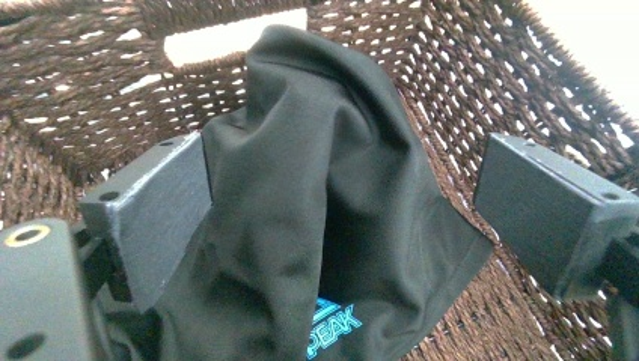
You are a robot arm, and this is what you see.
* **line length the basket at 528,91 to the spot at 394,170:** 8.5 centimeters
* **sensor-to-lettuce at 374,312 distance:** not in this picture
